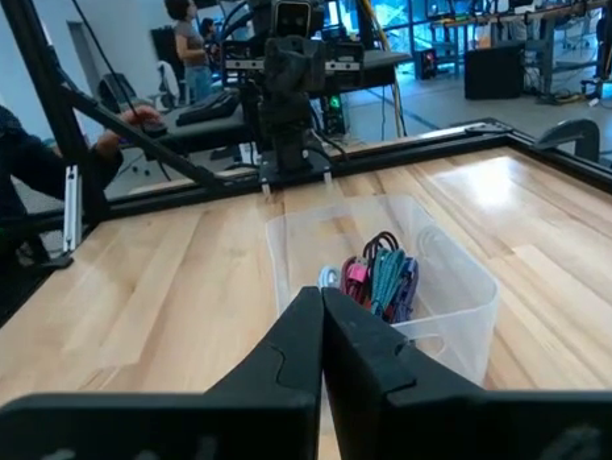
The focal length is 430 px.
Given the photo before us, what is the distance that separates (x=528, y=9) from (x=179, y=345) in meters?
5.064

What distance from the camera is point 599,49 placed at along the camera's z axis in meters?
4.007

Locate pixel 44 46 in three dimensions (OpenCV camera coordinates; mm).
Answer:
(-404, -282, 635)

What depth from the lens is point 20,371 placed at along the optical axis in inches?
15.44

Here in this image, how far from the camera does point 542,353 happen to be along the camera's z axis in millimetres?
312

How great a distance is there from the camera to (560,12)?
4.034 meters

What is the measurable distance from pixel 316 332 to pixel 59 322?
1.570ft

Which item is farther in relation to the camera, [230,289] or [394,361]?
[230,289]

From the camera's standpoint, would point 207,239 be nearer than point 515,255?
No

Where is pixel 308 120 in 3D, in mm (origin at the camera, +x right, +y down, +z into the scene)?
(4, -182, 715)

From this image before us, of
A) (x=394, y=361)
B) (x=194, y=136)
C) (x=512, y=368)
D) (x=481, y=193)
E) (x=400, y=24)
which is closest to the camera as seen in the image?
(x=394, y=361)

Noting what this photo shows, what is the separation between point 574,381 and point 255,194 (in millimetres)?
540

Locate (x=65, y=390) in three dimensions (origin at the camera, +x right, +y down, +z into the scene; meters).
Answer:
(-0.208, 0.139, 0.357)

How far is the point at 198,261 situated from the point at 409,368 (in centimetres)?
49.6

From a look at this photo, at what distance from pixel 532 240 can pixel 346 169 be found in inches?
14.04

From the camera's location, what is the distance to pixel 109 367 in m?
0.377

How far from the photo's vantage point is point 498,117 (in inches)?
157.05

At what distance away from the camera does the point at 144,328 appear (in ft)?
1.384

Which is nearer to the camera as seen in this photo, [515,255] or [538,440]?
[538,440]

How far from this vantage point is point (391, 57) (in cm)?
103.6

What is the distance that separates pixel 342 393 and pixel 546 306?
0.334 meters

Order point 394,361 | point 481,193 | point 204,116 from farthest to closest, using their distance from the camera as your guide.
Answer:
point 204,116 → point 481,193 → point 394,361

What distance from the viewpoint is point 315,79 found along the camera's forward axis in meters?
0.529
